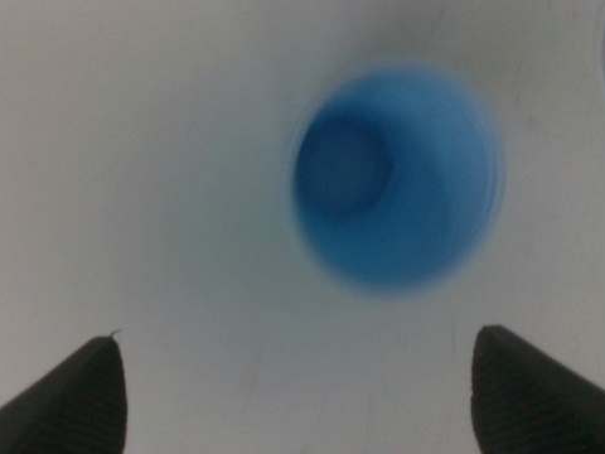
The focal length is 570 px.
In camera coordinates, the cup located at (x=393, y=178) has a depth of 24.0 cm.
The lateral correction needed for the cup located at (x=393, y=178) is to the right.
